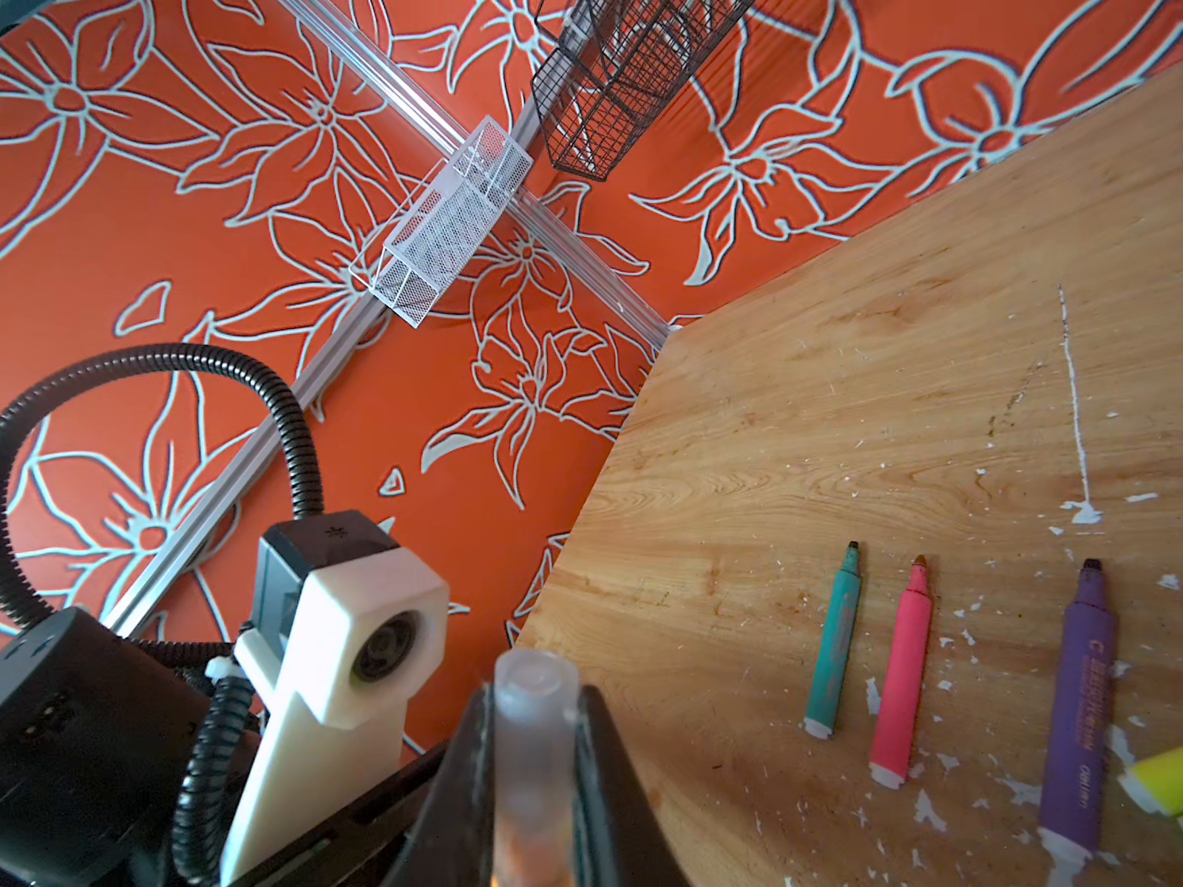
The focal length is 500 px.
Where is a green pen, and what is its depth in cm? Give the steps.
Location: (835, 641)
Edge pixels: (816, 737), (856, 542)
Size in the image = √((856 - 816)² + (737 - 542)²) = 199 px
Actual size ≈ 12.2 cm
Distance from the camera = focal length · actual size / size in the image = 500 · 12.2 / 199 = 30.7 cm
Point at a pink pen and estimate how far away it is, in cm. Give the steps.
Location: (914, 611)
Edge pixels: (885, 786), (922, 557)
Size in the image = √((922 - 885)² + (786 - 557)²) = 232 px
Actual size ≈ 12.2 cm
Distance from the camera = focal length · actual size / size in the image = 500 · 12.2 / 232 = 26.3 cm
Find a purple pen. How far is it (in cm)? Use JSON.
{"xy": [1072, 789], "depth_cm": 19.9}
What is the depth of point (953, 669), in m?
0.27
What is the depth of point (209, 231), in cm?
66.5
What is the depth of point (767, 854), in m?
0.29
